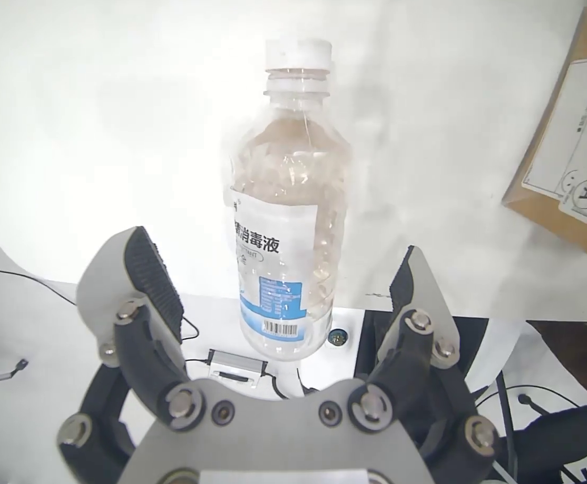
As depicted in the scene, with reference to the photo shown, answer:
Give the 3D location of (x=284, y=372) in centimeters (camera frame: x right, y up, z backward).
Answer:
(-4.1, -61.5, -118.9)

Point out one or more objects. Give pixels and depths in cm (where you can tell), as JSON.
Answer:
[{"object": "clear plastic bottle", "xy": [288, 167]}, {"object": "printed label", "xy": [582, 167]}, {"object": "white table", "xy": [109, 86], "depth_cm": 14.2}]

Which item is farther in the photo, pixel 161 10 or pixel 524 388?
pixel 524 388

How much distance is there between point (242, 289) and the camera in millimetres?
149

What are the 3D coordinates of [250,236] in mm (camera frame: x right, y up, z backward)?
(-22, 3, -124)

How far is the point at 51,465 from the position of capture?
5.793 feet

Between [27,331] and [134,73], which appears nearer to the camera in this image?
[134,73]

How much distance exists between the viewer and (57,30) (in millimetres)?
126

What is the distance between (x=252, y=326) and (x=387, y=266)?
0.117 metres

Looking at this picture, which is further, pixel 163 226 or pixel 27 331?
pixel 27 331

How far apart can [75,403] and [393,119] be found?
2.202 m

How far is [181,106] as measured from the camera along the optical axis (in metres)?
0.149

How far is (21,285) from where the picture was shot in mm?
994

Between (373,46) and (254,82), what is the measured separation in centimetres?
6.9

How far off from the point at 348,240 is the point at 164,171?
0.143m

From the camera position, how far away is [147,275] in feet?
0.316

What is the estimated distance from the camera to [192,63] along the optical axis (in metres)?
0.137

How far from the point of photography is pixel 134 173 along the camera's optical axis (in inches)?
6.68
